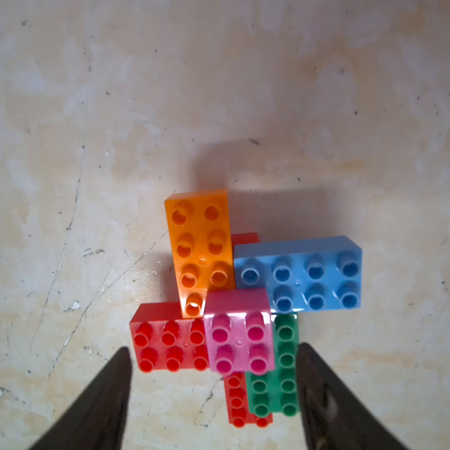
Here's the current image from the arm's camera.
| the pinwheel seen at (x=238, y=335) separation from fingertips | 27 millimetres |
